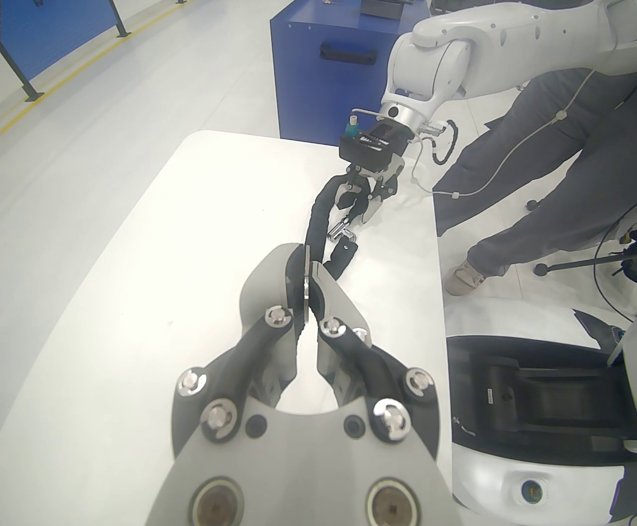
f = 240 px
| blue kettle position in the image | can't see any blue kettle |
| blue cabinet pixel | (323, 74) |
